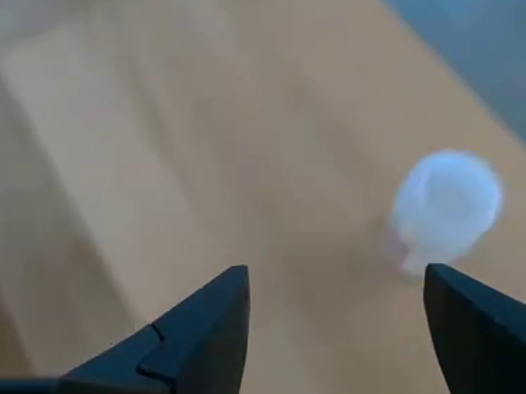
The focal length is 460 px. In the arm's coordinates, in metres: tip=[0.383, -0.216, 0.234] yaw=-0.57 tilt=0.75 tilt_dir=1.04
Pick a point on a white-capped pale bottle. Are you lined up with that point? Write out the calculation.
White-capped pale bottle: at (446, 207)
Where the gripper would land if lowered vertically: (336, 332)
Offset right in the picture ~ 0.036 m
Offset up in the picture ~ 0.033 m
Picture right, in the arm's axes = (cos(yaw), sin(yaw)) = (cos(-0.57), sin(-0.57)) = (0.842, -0.540)
Picture up, in the arm's axes = (-sin(yaw), cos(yaw)) = (0.540, 0.842)
Move = offset right * picture right + offset up * picture up = 0.036 * (0.842, -0.540) + 0.033 * (0.540, 0.842) = (0.048, 0.008) m
New position = tip + move = (0.383, -0.216) + (0.048, 0.008) = (0.431, -0.208) m
Distance to move = sqrt(0.048**2 + 0.008**2) = 0.049 m
Lined up (within 0.02 m)? 0.049 >= 0.02, so no
